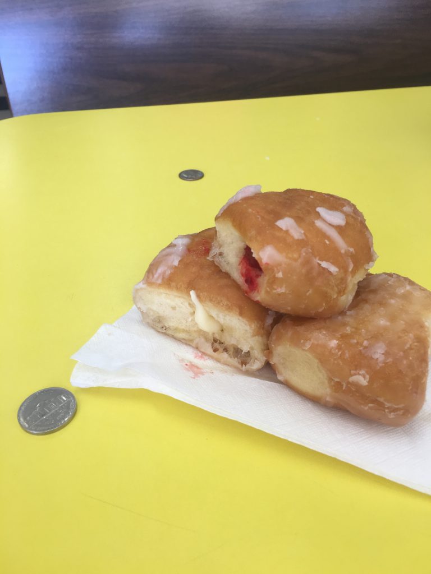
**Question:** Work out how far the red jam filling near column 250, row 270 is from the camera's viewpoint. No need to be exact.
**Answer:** ~30 centimeters

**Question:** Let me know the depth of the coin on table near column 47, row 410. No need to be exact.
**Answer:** ~31 centimeters

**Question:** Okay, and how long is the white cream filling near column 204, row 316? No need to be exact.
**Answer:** ~2 centimeters

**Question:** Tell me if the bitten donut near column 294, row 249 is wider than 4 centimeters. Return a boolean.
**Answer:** true

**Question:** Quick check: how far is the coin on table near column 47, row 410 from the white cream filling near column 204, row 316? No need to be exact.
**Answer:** ~7 centimeters

